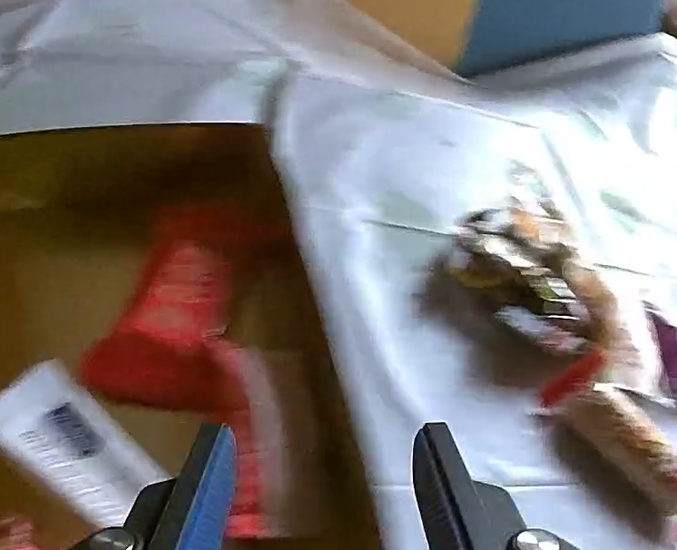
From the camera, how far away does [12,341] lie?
0.225 m

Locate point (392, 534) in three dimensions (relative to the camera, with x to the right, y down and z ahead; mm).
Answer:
(22, 105, 209)

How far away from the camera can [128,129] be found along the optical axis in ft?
0.889

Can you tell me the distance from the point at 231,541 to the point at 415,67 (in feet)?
2.672

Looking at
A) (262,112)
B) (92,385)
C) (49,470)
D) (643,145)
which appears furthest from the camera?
(643,145)

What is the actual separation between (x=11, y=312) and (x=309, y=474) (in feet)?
0.528

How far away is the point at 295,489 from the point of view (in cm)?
19.1

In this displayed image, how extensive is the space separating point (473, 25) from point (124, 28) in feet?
2.076

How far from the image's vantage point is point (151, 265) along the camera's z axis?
260 mm

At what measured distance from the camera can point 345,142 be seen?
38.4 centimetres

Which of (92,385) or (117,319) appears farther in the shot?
(117,319)

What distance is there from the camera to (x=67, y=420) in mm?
202

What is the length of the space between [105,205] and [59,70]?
0.179m

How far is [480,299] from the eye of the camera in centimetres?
31.3

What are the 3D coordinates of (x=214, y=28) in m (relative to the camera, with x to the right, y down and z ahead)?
(-0.127, -0.256, 0.531)

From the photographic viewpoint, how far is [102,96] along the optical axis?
36.9 centimetres

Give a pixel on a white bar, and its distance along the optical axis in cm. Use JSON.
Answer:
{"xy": [55, 444], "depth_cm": 19.3}

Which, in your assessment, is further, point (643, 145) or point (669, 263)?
point (643, 145)
